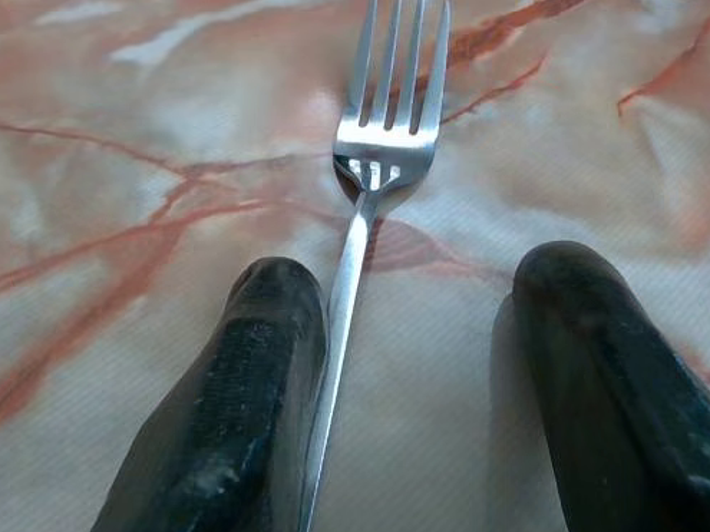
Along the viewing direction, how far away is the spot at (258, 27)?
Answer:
17.3cm
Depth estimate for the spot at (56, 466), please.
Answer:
10.4cm
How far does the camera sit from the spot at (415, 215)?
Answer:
13.1cm
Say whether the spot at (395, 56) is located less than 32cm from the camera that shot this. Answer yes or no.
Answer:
yes
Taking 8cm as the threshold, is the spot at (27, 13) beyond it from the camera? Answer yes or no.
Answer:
yes
